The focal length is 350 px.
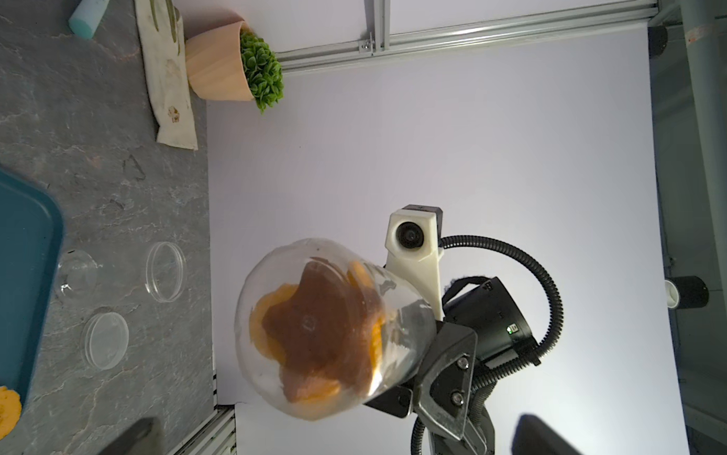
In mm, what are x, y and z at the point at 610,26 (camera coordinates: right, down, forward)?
(490, -376, 770)

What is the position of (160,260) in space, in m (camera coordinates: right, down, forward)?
(-0.319, 0.048, 0.520)

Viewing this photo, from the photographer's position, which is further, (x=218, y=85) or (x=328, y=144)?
(x=328, y=144)

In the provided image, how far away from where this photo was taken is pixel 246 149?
30.29 inches

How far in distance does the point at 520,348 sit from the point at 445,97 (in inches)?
23.33

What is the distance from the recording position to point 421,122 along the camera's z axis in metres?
0.775

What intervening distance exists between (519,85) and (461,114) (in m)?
0.129

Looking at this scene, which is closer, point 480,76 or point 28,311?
point 28,311

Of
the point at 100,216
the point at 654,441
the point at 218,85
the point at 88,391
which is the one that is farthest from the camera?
the point at 654,441

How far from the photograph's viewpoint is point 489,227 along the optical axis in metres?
0.757

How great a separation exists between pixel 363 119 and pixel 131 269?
528mm

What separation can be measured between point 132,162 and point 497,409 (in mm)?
773

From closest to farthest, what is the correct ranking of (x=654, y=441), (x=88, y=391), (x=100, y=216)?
(x=88, y=391) < (x=100, y=216) < (x=654, y=441)

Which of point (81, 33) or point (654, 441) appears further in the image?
point (654, 441)

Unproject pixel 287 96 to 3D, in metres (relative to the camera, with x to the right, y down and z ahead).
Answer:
(-0.172, -0.273, 0.782)

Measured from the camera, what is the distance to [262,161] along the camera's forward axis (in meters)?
0.769

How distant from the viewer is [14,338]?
29.1 cm

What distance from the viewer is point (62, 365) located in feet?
1.119

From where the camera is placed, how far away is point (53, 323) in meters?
0.335

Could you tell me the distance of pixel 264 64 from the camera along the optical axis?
67.6 cm

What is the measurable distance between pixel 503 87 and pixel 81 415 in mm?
870

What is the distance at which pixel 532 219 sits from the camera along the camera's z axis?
2.486 ft

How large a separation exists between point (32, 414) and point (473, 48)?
2.935 feet
